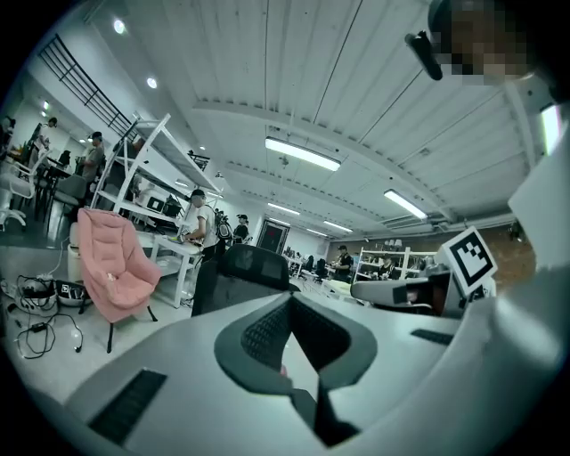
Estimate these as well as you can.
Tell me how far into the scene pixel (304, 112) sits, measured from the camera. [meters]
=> Roughly 1.46 metres
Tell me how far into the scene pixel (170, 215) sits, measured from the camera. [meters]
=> Roughly 1.57 metres
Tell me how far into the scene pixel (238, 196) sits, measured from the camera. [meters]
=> Roughly 4.57 metres
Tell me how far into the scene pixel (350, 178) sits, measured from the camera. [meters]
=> Roughly 2.50 metres
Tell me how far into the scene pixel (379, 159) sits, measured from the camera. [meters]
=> Roughly 1.63 metres
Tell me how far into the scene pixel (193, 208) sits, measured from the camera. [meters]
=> Roughly 2.54 metres
